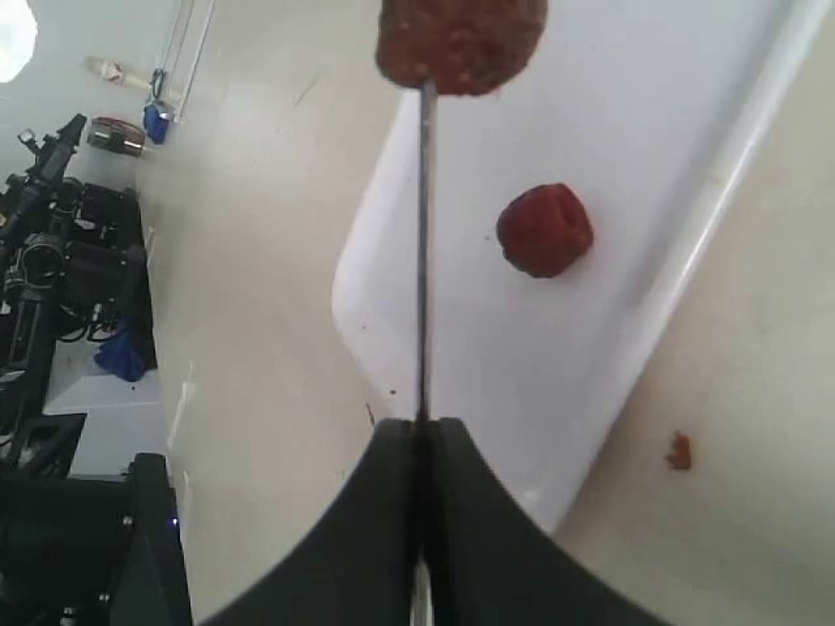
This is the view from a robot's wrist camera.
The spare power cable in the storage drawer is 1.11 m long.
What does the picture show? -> A black gripper holds a thin skewer with a reddish-brown piece on its end above a pale table, with robot equipment off to the left.
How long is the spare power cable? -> The spare power cable is 1.11 m long.
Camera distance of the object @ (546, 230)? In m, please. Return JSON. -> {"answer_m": 0.176}
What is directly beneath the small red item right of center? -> It is a shallow white tray.
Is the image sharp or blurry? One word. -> Blurry
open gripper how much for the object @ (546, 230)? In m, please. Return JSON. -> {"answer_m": 0.026}
